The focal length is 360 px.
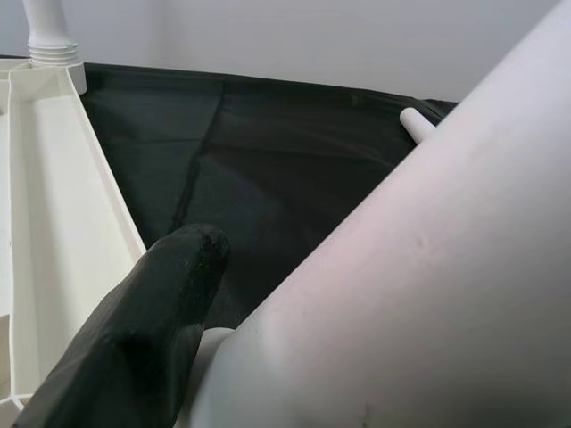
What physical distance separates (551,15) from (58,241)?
246 mm

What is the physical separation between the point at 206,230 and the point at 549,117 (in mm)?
72

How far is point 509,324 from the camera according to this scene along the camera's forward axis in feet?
0.18

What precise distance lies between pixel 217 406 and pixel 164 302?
23 mm

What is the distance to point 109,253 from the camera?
0.22 metres

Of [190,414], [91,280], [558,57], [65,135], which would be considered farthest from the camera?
[65,135]

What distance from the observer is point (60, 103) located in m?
0.41

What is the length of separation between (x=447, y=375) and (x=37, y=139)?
1.237ft

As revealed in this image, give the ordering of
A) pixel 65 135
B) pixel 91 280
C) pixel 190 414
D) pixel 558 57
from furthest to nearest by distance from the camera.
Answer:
pixel 65 135 → pixel 91 280 → pixel 190 414 → pixel 558 57

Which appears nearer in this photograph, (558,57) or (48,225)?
(558,57)

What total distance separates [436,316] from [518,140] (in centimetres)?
3.1

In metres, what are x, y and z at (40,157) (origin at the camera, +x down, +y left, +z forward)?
(-0.044, 0.203, 0.298)

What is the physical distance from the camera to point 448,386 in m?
0.06

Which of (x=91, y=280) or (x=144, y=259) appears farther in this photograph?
(x=91, y=280)

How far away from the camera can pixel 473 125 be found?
5.6 cm

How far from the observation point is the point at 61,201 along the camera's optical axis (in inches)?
9.88

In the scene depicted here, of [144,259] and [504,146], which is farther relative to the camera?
[144,259]

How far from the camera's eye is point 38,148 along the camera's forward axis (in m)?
0.31

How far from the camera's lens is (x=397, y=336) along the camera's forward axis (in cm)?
6.4

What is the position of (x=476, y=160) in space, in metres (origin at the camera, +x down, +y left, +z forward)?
(-0.008, -0.029, 0.055)

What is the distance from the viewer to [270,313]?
2.55 inches

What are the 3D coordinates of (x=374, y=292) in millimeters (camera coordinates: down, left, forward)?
(14, -16, 63)
